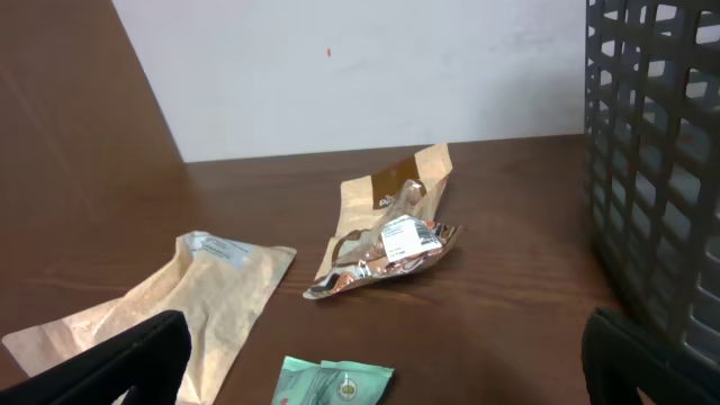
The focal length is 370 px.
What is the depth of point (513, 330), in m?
0.287
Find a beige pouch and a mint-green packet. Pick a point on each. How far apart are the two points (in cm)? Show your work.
Beige pouch: pixel (216, 282), depth ≈ 34.9 cm
Mint-green packet: pixel (331, 383), depth ≈ 23.2 cm
Difference in the image plane ≈ 12.6 cm
Depth difference = 34.9 − 23.2 = 11.7 cm
Total distance = √(difference in the image plane² + depth difference²) = √(12.6² + 11.7²) = 17.2 cm
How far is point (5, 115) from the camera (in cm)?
45.2
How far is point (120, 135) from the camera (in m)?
0.607
